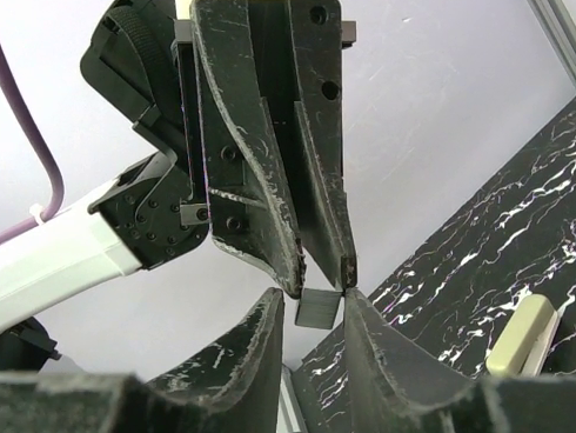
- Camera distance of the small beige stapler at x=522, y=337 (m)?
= 0.431
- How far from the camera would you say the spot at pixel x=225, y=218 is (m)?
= 0.198
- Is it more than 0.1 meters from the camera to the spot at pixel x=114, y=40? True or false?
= true
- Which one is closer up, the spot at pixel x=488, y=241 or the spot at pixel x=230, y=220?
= spot at pixel x=230, y=220
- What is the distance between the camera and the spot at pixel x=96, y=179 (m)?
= 0.693
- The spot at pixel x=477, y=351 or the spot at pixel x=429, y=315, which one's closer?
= spot at pixel x=477, y=351
